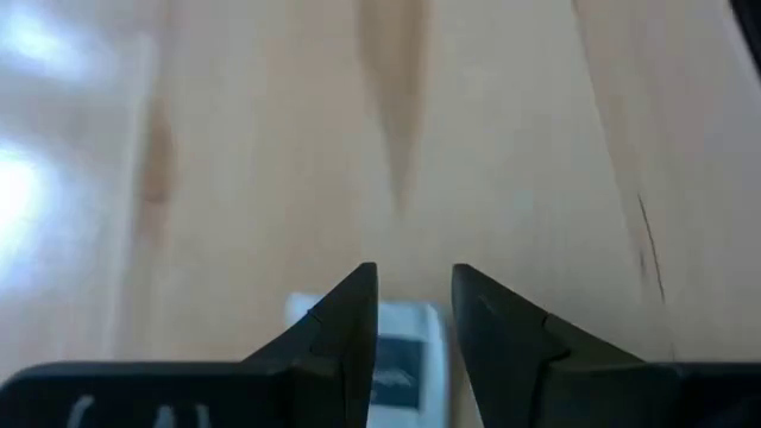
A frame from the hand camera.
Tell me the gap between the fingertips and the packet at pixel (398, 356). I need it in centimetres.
2.7 cm
